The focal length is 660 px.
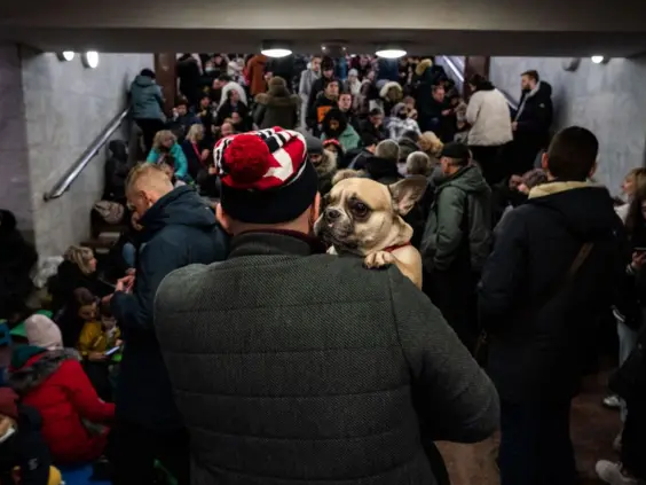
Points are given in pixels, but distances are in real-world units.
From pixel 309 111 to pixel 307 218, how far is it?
6.91m

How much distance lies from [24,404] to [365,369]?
2.89 metres

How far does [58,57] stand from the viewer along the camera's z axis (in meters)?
6.90

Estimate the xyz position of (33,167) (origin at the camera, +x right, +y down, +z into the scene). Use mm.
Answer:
(-2852, -734, 6450)

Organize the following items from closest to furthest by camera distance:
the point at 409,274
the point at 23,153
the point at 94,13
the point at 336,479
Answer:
the point at 336,479 → the point at 409,274 → the point at 94,13 → the point at 23,153

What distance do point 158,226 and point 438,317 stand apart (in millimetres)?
1591

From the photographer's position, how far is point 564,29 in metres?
5.11

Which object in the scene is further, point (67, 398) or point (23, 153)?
point (23, 153)

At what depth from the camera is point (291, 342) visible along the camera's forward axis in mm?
1289

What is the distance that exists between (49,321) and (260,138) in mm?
3059

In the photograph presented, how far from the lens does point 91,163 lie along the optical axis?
789 cm

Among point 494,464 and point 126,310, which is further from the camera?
point 494,464

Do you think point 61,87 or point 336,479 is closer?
point 336,479

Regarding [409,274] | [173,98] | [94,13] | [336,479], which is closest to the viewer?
[336,479]

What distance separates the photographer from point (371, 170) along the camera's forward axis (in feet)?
15.6

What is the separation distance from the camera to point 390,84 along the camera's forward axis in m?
9.52

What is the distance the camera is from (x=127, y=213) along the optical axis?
7.57 m

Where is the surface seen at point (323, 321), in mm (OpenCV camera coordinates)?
(1, 155, 1281)

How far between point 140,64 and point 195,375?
29.6ft

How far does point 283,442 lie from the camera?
1313mm

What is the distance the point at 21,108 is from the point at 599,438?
5705 millimetres

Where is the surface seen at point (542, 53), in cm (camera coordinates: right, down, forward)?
(222, -191, 663)

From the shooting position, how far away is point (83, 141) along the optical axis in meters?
7.71
